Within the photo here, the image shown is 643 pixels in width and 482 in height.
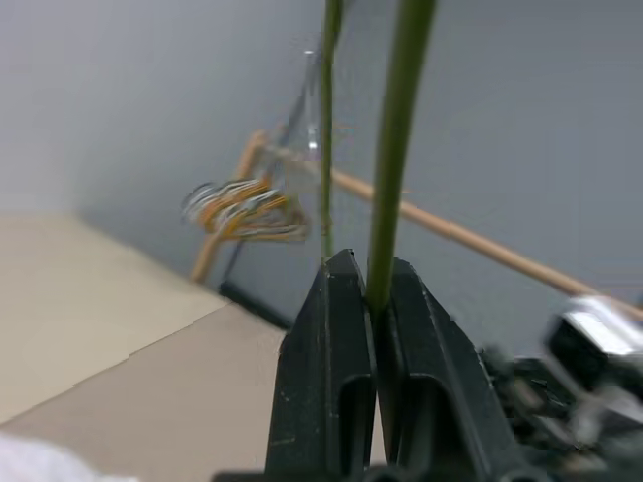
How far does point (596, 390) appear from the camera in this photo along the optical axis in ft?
0.745

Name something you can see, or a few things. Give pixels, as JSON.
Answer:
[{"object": "wire", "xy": [397, 151]}]

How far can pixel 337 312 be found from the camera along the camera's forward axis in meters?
0.069

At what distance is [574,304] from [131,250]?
74.8 cm

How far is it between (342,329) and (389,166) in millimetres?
28

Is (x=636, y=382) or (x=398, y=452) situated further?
(x=636, y=382)

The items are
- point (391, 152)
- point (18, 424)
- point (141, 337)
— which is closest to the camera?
point (391, 152)

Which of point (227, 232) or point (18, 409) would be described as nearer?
point (18, 409)

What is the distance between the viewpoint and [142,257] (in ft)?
2.499

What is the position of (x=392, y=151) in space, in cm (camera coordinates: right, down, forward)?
(1.1, -1.5, 6.1)

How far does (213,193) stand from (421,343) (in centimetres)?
66.6

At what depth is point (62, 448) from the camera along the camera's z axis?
30.4 cm

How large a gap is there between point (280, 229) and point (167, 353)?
0.379m

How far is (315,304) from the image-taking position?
7.4 cm

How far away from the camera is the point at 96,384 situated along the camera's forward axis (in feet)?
1.278

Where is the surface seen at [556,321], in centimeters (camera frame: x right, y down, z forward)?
(15.0, 4.8, 24.8)

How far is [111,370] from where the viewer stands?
419mm

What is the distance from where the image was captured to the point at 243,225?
684 millimetres
